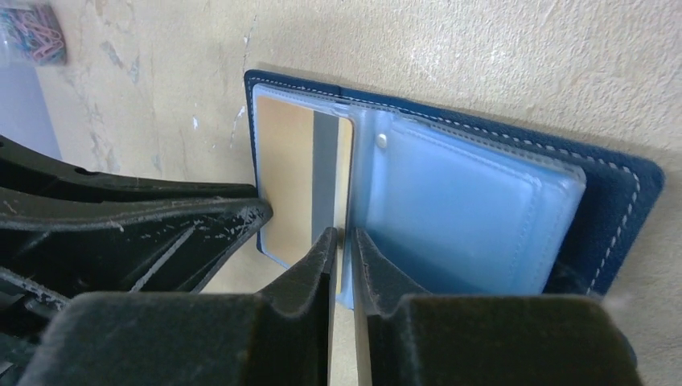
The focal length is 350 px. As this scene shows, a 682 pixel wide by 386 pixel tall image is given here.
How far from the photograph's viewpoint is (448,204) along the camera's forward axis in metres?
0.113

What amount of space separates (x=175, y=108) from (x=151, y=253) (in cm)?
12.2

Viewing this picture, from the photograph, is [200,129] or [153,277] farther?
[200,129]

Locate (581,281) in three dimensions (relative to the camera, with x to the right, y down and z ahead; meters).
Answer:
(0.068, 0.024, 0.100)

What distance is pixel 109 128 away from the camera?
1.087 ft

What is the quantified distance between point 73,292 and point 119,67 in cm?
21.4

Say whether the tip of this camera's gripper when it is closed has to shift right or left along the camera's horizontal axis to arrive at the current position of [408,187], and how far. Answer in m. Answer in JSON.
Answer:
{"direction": "right", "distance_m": 0.023}

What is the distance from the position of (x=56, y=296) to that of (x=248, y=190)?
8.7 cm

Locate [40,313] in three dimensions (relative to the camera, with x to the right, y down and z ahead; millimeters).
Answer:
(-115, 43, 129)

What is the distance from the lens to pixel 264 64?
6.47 inches

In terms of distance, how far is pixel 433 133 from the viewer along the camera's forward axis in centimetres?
11.1

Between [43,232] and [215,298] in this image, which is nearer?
[215,298]

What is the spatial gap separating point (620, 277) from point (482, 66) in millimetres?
71

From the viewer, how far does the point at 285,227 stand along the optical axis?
17.4 centimetres

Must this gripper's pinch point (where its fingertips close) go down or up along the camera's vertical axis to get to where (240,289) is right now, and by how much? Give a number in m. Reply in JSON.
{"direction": "down", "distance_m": 0.051}

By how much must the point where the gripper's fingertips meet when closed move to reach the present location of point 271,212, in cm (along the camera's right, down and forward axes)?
(-3.6, -0.8, 2.5)

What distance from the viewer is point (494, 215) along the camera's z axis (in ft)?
0.336

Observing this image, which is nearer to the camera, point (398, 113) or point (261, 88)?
point (398, 113)

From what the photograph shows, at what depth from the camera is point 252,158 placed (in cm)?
19.3

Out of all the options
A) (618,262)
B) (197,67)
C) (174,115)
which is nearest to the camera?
(618,262)

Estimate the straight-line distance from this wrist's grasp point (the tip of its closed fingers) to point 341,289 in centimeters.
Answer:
2.9

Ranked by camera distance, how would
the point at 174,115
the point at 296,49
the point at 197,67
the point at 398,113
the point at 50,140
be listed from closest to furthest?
the point at 398,113, the point at 296,49, the point at 197,67, the point at 174,115, the point at 50,140

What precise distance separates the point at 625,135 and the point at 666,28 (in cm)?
2.4

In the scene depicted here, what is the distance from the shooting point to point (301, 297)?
0.250 ft

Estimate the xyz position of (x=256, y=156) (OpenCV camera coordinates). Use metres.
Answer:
(-0.044, -0.021, 0.169)

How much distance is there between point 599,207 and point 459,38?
6.2 centimetres

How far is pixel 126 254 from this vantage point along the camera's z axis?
0.146 meters
